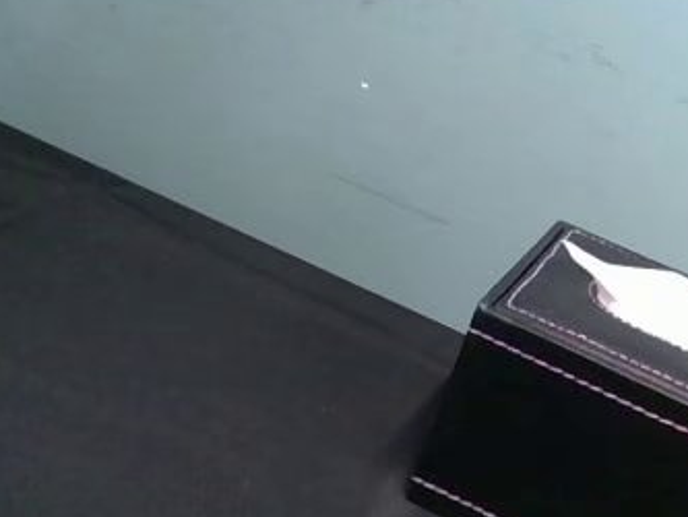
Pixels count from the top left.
| the spot at pixel (662, 127) depth value (inches) | 24.7 |
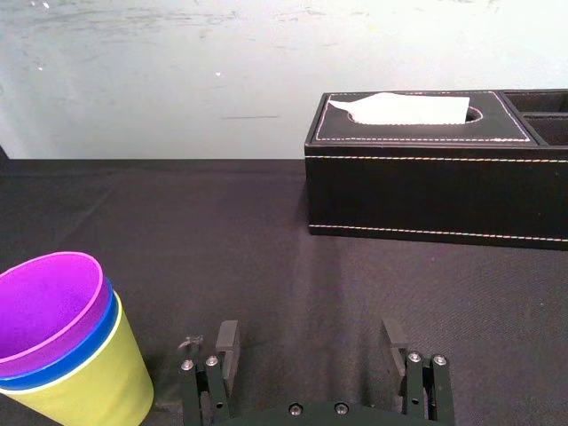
| the spot at pixel (50, 216) depth value (inches) | 16.0 |
